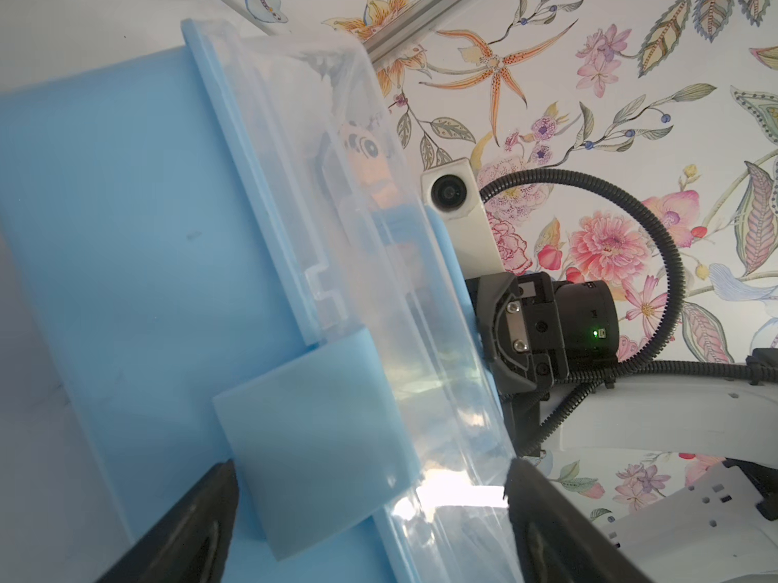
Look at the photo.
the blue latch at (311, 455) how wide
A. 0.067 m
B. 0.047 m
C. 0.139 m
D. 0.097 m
B
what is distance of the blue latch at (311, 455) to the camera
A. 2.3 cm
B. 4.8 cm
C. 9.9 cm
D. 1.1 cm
C
